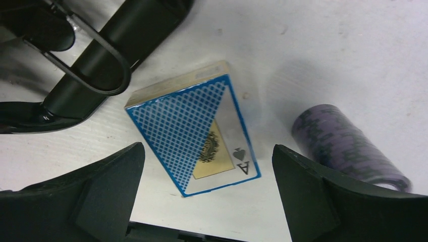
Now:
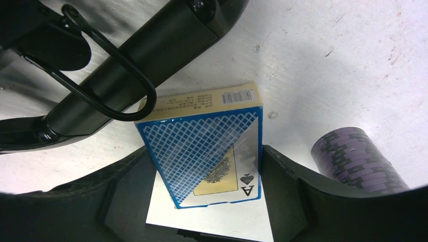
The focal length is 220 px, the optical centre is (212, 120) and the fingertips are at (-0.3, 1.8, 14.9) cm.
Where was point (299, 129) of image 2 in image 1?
[275, 109]
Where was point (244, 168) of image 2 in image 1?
[232, 142]
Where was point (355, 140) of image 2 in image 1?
[327, 114]
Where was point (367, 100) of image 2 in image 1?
[331, 75]
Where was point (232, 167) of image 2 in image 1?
[221, 142]
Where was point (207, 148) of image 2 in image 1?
[192, 124]
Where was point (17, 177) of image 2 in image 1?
[23, 174]
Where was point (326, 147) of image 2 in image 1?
[302, 124]
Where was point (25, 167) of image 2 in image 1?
[30, 162]
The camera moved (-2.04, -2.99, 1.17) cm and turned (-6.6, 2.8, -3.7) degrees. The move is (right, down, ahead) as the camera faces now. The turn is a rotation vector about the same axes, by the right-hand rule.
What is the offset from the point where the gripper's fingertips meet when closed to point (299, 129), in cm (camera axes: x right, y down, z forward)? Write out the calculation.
In image 1: (275, 109)
Lens distortion: small
Corrected for the turn = (275, 109) rotated by (6.6, -2.8, 3.7) degrees = (266, 87)
Parallax in y = 87 − 129 = -42 px
Pixels from centre = 87 − 120 = -33 px
Depth = (focal length × move down − pixels from centre × move ahead) ÷ parallax = (220 × (-2.99) − (-33) × 1.17) ÷ (-42) = (-657.8 − (-38.61)) ÷ (-42) = -619.19 ÷ (-42) = 14.7 cm
Right of the camera = (x − centre x) × depth ÷ focal length = (299 − 212) × 14.7 ÷ 220 = 5.8 cm
Down from the camera = (y − centre y) × depth ÷ focal length = (129 − 120) × 14.7 ÷ 220 = 0.6 cm
From the fingertips = (right, down, depth) − fingertips = (5.8, 0.6, 14.7) − (-0.3, 1.8, 14.9) = (6.1, -1.2, -0.2) cm
Between the fingers? no
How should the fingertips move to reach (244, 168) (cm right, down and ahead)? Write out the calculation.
In image 1: (232, 142)
Lens distortion: small
Corrected for the turn = (232, 142) rotated by (6.6, -2.8, 3.7) degrees = (220, 117)
Parallax in y = 117 − 168 = -51 px
Pixels from centre = 117 − 120 = -3 px
Depth = (focal length × move down − pixels from centre × move ahead) ÷ parallax = (220 × (-2.99) − (-3) × 1.17) ÷ (-51) = (-657.8 − (-3.51)) ÷ (-51) = -654.29 ÷ (-51) = 12.8 cm
Right of the camera = (x − centre x) × depth ÷ focal length = (244 − 212) × 12.8 ÷ 220 = 1.9 cm
Down from the camera = (y − centre y) × depth ÷ focal length = (168 − 120) × 12.8 ÷ 220 = 2.8 cm
From the fingertips = (right, down, depth) − fingertips = (1.9, 2.8, 12.8) − (-0.3, 1.8, 14.9) = (2.2, 1.0, -2.1) cm
Between the fingers? maybe
